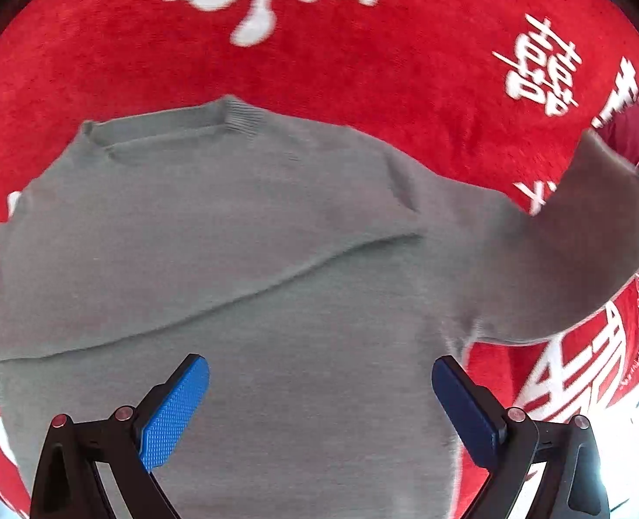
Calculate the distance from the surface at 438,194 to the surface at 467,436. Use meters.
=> Around 0.187 m, point to point.
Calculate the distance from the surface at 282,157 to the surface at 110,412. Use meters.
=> Around 0.224 m, point to point.
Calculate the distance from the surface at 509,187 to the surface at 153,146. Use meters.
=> Around 0.377 m, point to point.
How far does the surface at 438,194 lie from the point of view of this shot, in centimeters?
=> It's 20.7 cm away.
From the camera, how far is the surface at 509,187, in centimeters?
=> The depth is 25.6 cm.
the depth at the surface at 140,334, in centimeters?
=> 13.6 cm, roughly.
